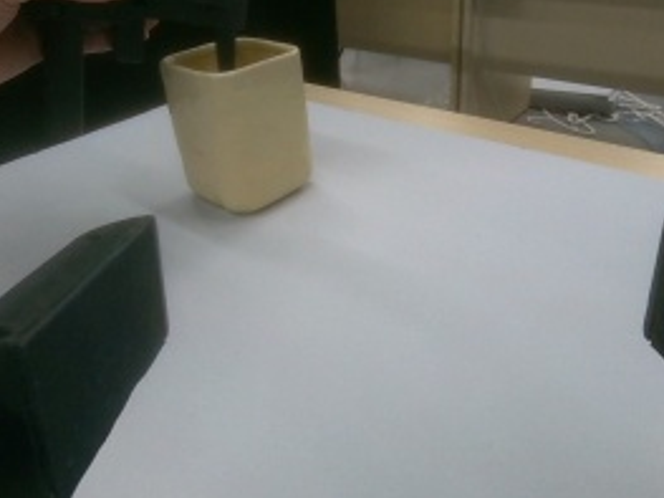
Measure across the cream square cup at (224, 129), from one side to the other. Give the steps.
True size ~ 9.8 cm
Edges: (176, 139), (307, 112)
Size in the image = sqrt((307 - 176)**2 + (139 - 112)**2) = 134 px
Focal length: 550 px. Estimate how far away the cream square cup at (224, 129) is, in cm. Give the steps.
Distance from the camera = focal length * true size / size in the image = 550 * 9.8 / 134 = 40.2 cm
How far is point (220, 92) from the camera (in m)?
0.358
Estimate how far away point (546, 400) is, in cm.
25.3
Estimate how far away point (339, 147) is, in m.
0.508
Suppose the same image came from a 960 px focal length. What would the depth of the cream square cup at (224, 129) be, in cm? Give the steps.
Distance from the camera = focal length * true size / size in the image = 960 * 9.8 / 134 = 70.2 cm
